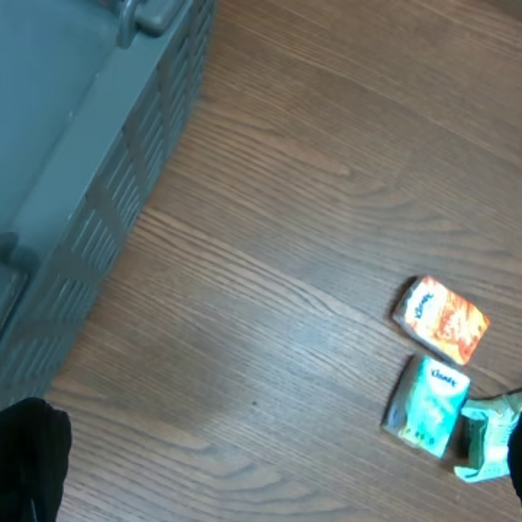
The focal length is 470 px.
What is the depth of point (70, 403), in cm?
38.9
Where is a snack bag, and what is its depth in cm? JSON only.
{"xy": [444, 321], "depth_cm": 42.1}
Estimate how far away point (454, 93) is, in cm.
49.4
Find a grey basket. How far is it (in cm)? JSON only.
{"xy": [5, 103], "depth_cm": 39.3}
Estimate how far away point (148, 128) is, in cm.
28.0
